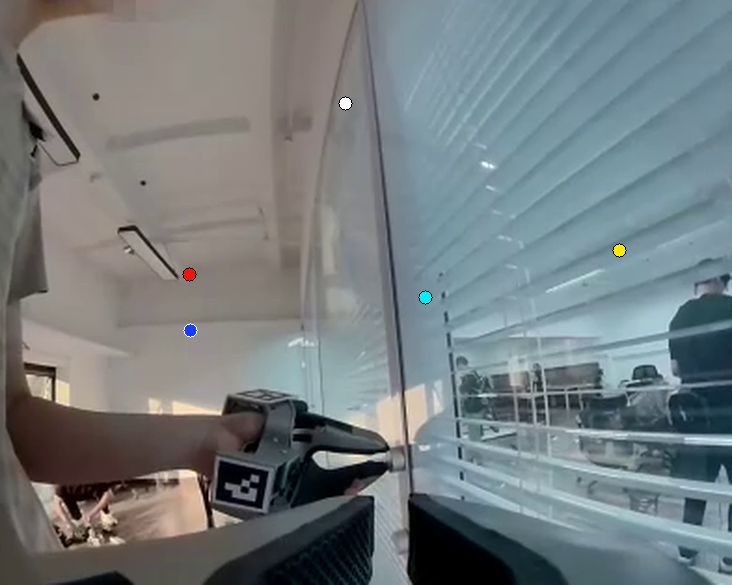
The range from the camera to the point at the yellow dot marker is 0.123 meters.
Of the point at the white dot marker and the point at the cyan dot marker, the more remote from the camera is the point at the white dot marker.
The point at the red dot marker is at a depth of 4.411 meters.
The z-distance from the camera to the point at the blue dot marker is 4.154 meters.
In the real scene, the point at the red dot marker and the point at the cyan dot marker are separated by 5.078 meters, point to point.
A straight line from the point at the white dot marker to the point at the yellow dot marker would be 1.031 meters long.
